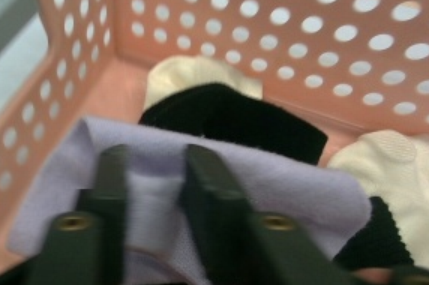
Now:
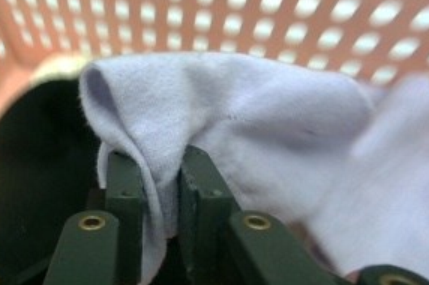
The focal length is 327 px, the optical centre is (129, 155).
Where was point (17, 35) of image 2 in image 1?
[125, 24]
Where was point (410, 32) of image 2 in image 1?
out of view
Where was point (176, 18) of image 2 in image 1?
[342, 37]
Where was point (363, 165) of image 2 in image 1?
out of view
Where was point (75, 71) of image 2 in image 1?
[197, 76]
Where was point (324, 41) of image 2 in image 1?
out of view
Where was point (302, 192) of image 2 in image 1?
out of view
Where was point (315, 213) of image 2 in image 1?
out of view
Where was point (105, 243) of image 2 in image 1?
on the gripper
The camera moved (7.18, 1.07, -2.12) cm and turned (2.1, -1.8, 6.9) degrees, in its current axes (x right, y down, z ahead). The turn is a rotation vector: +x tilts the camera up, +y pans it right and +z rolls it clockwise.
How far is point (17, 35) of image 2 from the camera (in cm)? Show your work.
Same point in image 1: (125, 24)
Lens distortion: small
Without the rotation = (125, 24) rotated by (-2.1, 1.8, -6.9) degrees = (120, 39)
Disparity in x = 120 - 17 = 103 px
Pixels from centre = 120 - 129 = -9 px
Depth = (focal length × move right - pixels from centre × move ahead) / disparity = (327 × 7.18 - (-9) × (-2.12)) / 103 = (2347.86 - 19.08) / 103 = 2328.78 / 103 = 22.6 cm
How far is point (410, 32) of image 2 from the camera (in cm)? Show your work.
Same point in image 1: out of view, so can't triangulate
Depth by eye ≈ 13.6 cm
